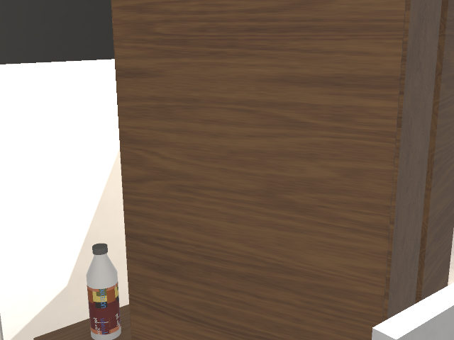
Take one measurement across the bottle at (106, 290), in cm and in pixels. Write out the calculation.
True span ≈ 6.0 cm
Opposite edges: (87, 292), (117, 290)
Span in the image = √((117 − 87)² + (292 − 290)²) = 30 px
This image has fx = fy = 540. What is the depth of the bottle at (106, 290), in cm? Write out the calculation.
Depth = focal length × true span / span in the image = 540 × 6.0 / 30 = 108.0 cm
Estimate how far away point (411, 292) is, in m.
0.858
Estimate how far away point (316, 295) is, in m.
0.734
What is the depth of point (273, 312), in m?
0.774
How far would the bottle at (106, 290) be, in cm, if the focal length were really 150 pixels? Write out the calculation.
Depth = focal length × true span / span in the image = 150 × 6.0 / 30 = 30.0 cm
